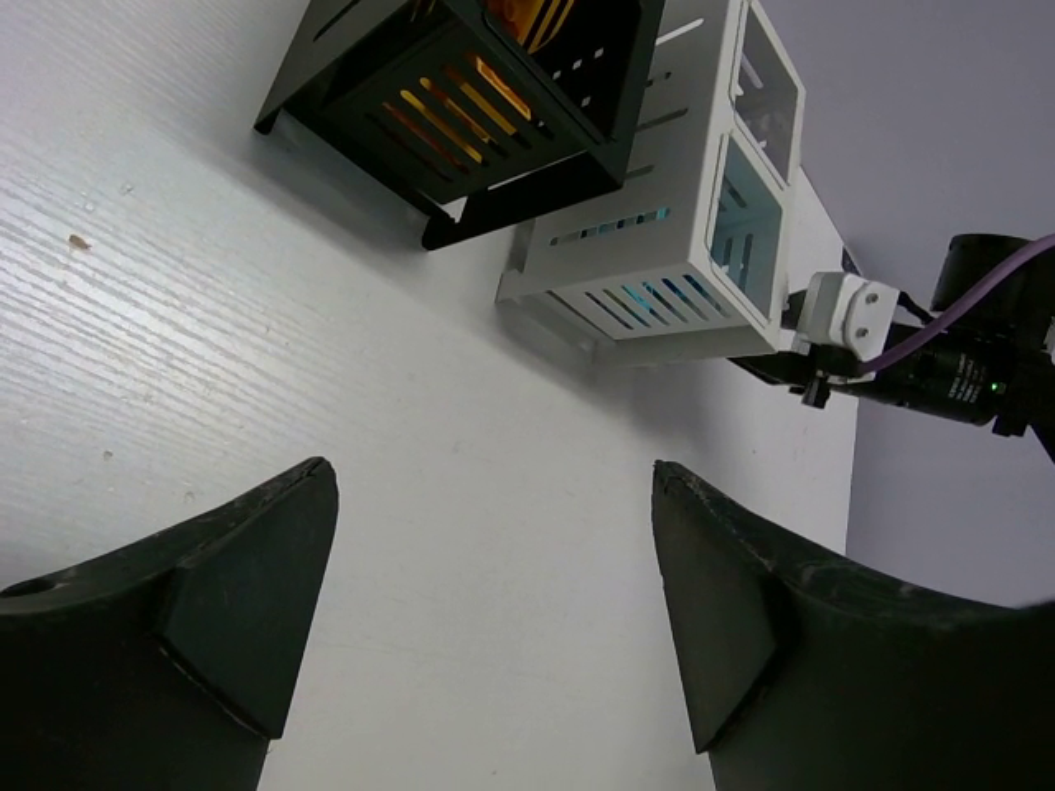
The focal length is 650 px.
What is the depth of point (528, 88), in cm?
23.0
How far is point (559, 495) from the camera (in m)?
0.426
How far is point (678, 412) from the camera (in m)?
0.537
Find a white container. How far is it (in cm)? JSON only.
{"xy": [665, 271], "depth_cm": 31.5}
